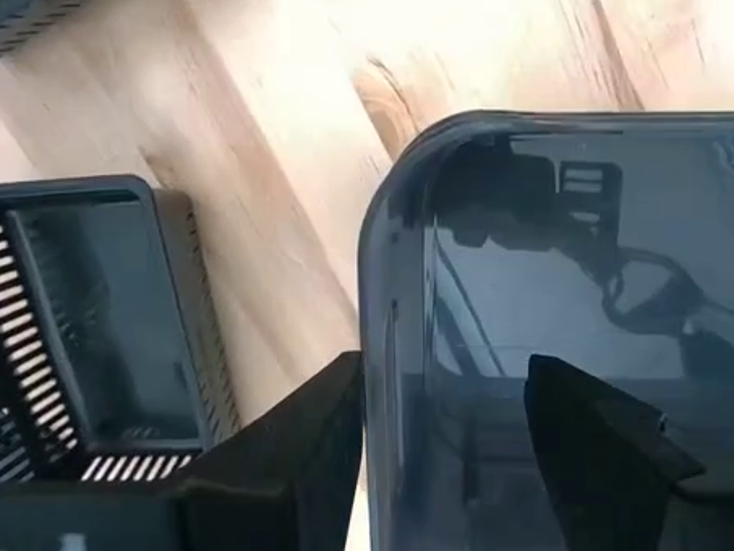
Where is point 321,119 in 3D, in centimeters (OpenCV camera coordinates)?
(-1.8, -6.2, 21.1)

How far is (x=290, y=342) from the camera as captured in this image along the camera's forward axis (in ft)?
0.801

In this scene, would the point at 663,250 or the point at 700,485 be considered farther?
the point at 663,250

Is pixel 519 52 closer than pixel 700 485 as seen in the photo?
No

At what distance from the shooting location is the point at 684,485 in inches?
2.18

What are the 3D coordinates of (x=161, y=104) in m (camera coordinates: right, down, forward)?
(-0.083, -0.069, 0.218)

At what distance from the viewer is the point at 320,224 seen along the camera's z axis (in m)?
0.225

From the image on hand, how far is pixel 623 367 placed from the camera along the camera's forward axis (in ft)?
0.707

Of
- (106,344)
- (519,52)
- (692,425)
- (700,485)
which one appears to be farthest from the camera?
(106,344)

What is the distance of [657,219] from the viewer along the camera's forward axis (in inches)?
7.59

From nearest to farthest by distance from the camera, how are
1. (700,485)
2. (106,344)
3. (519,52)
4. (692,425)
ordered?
(700,485) → (519,52) → (692,425) → (106,344)

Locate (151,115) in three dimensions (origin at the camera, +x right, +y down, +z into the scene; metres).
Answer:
(-0.087, -0.065, 0.220)

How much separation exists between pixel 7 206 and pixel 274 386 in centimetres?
13.6

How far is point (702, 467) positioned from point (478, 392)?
159mm

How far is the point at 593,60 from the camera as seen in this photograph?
189mm

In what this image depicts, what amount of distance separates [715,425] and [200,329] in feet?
0.714

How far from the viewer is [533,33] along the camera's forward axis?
7.46 inches

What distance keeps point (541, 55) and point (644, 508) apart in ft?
0.566

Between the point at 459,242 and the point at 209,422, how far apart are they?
120 mm

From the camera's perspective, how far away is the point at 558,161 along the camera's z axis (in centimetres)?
19.1

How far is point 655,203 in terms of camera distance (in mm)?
191

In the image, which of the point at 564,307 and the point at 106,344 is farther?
the point at 106,344

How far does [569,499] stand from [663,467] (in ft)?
0.091
